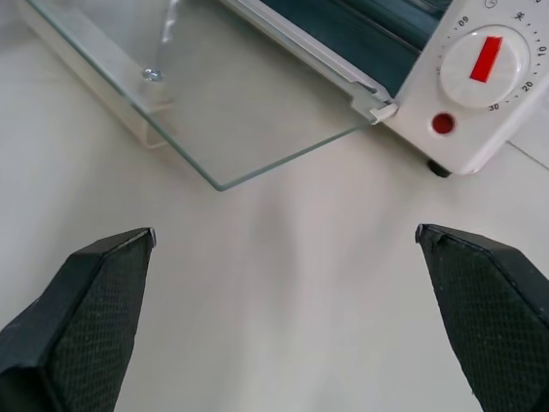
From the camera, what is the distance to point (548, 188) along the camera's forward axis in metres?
0.299

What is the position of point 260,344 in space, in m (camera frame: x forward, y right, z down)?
(0.171, -0.006, 0.062)

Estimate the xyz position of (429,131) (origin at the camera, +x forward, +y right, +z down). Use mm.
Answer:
(249, 100, -49)

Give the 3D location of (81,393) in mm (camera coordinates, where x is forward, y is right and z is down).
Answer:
(62, -32, 31)

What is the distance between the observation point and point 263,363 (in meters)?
0.165

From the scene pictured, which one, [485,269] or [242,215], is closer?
[485,269]

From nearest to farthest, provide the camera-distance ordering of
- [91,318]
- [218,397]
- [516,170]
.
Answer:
[91,318] < [218,397] < [516,170]

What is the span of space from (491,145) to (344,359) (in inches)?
6.21

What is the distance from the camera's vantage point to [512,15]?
0.670 ft

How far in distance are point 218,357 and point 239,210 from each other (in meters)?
0.083

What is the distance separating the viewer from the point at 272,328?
0.581ft

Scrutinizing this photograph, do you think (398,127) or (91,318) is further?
(398,127)

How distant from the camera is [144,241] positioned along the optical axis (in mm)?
99

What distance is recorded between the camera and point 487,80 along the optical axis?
0.216 meters

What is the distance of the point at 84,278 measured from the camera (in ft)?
0.225

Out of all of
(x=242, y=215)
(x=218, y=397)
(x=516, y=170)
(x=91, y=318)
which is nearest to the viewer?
(x=91, y=318)

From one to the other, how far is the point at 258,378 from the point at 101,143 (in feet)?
0.529

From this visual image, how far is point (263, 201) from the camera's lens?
227 millimetres

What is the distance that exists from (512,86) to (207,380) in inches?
8.43

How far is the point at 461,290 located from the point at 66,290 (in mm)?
79

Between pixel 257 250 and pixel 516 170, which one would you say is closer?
pixel 257 250

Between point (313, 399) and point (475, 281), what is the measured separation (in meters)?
0.107

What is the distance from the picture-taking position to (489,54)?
211 mm
